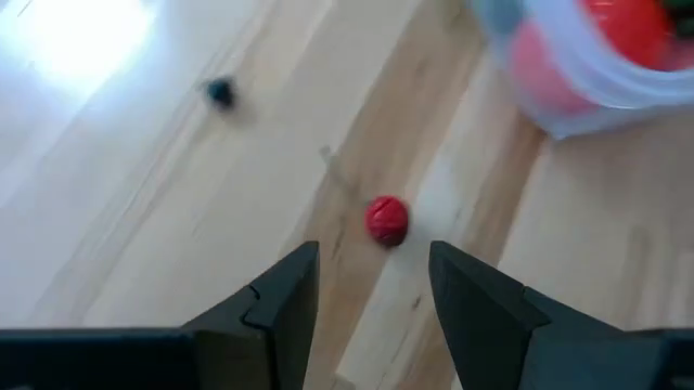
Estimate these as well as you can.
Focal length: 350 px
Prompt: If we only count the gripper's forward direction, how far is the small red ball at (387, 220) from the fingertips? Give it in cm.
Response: 4.1 cm

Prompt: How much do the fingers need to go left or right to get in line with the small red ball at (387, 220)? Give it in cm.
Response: right: 0.6 cm

